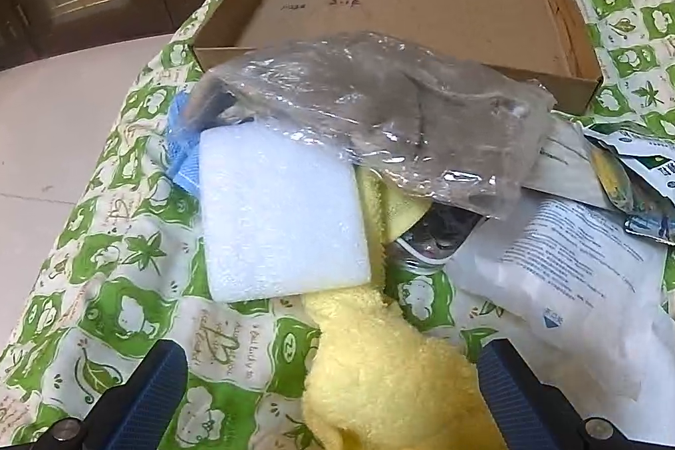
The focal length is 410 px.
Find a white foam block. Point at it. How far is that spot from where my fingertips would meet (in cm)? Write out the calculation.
Where the fingertips would meet: at (333, 342), depth ≈ 13.1 cm
White foam block: at (282, 218), depth ≈ 17.2 cm
Ahead = object depth - fingertip depth = 17.2 - 13.1 = 4.1 cm
Right of the fingertips ≈ -2.1 cm
Down from the fingertips ≈ -4.1 cm
Straight-line distance = √(ahead² + right² + down²) = √(4.1² + (-2.1)² + (-4.1)²) = 6.2 cm
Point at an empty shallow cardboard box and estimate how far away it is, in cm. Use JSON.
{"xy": [405, 8], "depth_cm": 31.6}
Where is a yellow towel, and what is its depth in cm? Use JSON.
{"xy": [405, 415], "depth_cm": 13.7}
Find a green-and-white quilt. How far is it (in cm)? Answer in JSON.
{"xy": [119, 315], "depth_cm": 17.3}
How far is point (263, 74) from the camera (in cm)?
16.9
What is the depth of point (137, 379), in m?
0.08
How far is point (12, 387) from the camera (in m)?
0.14
